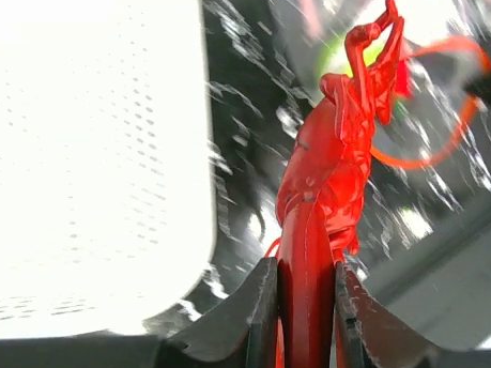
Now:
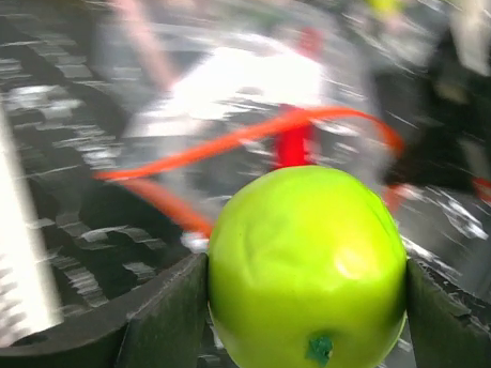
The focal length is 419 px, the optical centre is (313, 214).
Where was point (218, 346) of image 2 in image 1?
hidden
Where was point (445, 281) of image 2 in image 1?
on the gripper
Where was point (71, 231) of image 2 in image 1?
hidden
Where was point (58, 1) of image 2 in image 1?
out of view
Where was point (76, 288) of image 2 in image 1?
hidden
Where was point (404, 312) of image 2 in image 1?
on the gripper
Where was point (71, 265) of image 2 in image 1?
hidden
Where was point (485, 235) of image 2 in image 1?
out of view
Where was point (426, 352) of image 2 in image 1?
on the gripper
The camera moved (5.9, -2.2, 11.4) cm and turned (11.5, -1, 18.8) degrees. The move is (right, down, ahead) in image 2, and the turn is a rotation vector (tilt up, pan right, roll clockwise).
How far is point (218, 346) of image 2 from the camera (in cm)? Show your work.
In image 1: hidden, so can't triangulate
Estimated depth ≈ 32.7 cm
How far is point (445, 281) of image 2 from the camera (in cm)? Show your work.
In image 1: it moves with the camera, so can't triangulate
Estimated depth ≈ 11.4 cm
